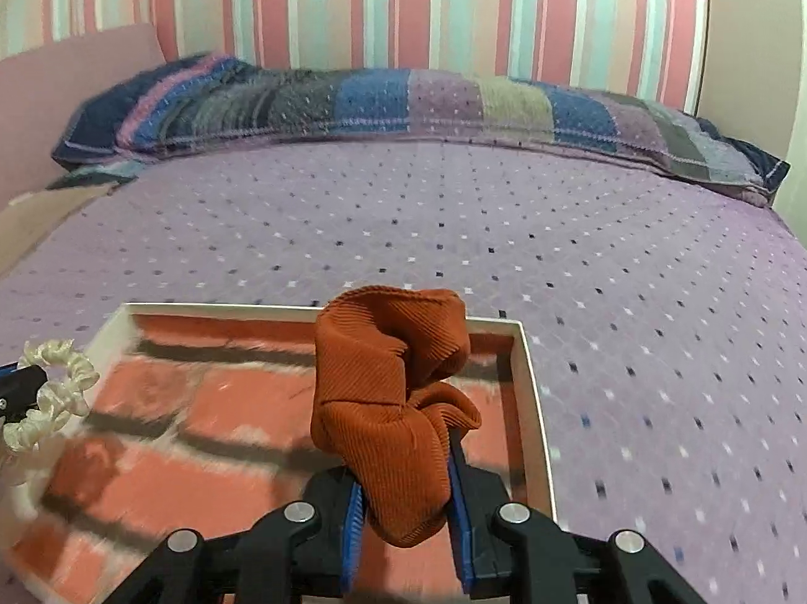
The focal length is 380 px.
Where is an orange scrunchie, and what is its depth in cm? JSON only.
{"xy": [386, 345], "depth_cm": 10.0}
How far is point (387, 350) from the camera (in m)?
0.099
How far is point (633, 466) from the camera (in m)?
0.207
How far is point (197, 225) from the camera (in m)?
0.456
